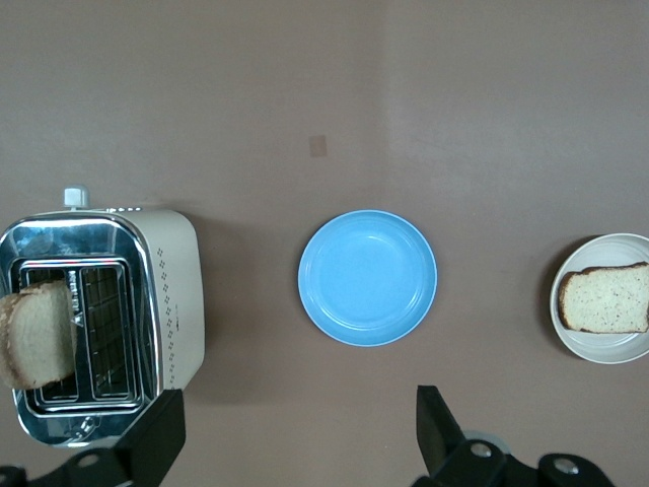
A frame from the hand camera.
[request] If the aim is to nudge the slice near 602,299 so it ends up nearer the toaster near 127,263, should the gripper contact the slice near 602,299 on its right or left side from the camera's perspective?
A. right
B. left
[reply] A. right
[request] When the toaster near 127,263 is pulled away from the slice near 602,299, which side of the toaster near 127,263 goes last, left or right?
A. left
B. right
[reply] B. right
